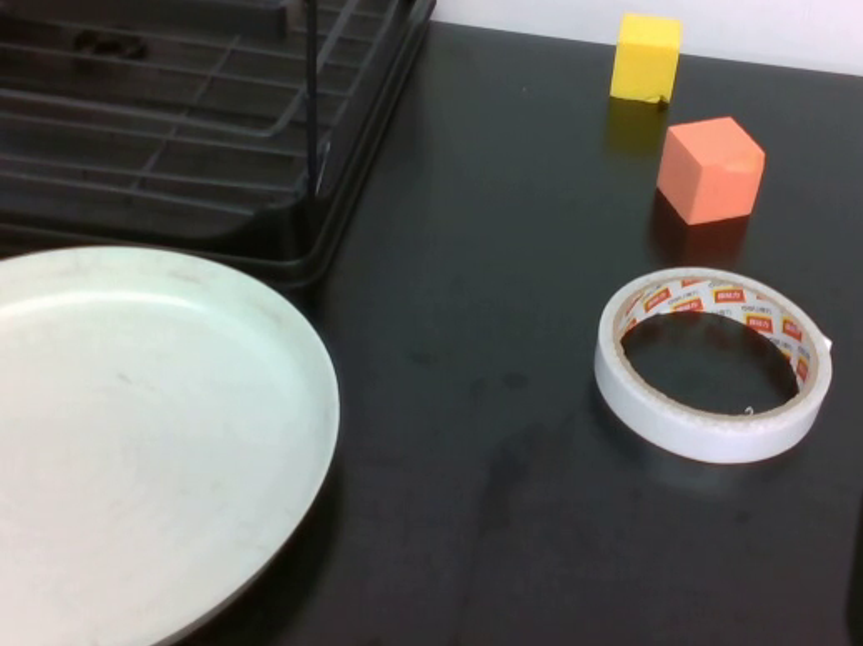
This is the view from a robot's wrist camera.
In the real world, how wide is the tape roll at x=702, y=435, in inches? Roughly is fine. Around 4 inches across.
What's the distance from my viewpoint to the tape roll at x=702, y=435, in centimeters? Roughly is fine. The camera is 39 centimeters from the tape roll at x=702, y=435.
